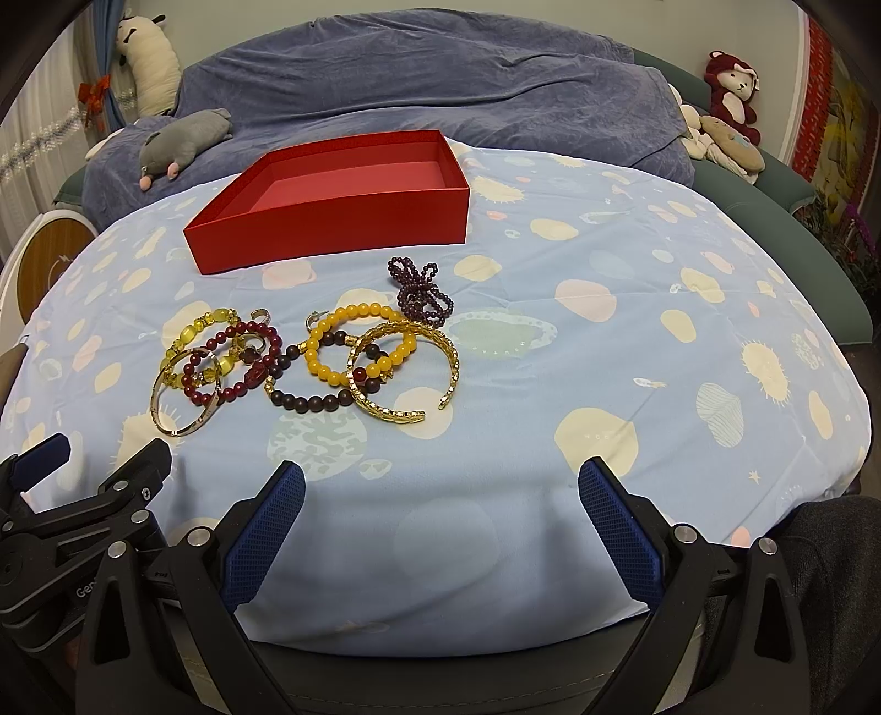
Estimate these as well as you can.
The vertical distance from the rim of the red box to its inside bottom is 4.7 centimeters.
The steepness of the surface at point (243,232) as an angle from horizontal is 90 degrees.
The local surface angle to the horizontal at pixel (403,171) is 2 degrees.
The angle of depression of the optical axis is 50 degrees.
